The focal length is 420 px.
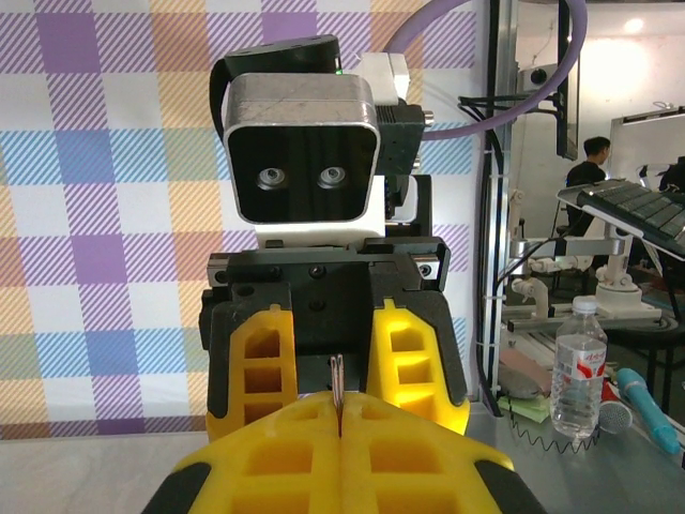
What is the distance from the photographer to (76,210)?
717 millimetres

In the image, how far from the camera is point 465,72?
27.98 inches

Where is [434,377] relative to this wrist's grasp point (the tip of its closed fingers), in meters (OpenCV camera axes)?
(0.029, 0.001, 0.034)

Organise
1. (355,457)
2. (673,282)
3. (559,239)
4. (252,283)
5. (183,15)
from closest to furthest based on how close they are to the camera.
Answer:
(355,457) < (252,283) < (183,15) < (559,239) < (673,282)

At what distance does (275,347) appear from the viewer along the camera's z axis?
134 mm

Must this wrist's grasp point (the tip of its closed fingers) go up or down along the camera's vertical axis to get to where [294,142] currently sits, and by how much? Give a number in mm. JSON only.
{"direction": "up", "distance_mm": 66}

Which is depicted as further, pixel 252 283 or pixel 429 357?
pixel 252 283

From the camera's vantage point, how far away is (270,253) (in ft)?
0.551

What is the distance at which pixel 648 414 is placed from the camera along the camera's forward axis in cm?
69.3

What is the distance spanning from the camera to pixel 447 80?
2.336ft

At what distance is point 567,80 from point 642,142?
180.17 inches

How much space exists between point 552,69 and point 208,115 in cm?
54.9

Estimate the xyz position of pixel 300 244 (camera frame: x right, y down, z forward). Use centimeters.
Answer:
(-1.7, -0.6, 19.7)

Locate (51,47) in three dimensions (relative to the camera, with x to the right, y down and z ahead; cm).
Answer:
(-45.2, -33.5, 66.1)

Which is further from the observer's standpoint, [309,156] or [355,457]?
[309,156]

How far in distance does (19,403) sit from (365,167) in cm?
93.9

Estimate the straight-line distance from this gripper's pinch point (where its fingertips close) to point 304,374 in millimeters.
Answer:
82

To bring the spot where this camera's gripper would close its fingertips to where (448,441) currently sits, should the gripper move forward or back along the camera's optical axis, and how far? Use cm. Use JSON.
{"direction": "back", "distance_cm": 2.4}

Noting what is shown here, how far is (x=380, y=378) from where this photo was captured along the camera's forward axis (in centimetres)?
12.7

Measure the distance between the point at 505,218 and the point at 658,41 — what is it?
15.871 ft

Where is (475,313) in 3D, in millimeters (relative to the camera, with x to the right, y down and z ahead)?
(259, 102, 781)

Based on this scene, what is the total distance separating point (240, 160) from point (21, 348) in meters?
0.863

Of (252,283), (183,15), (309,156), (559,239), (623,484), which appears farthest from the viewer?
(559,239)

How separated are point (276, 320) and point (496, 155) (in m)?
0.659

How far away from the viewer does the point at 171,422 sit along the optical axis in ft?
2.627

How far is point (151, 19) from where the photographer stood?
65.9 cm

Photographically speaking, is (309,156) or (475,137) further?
(475,137)
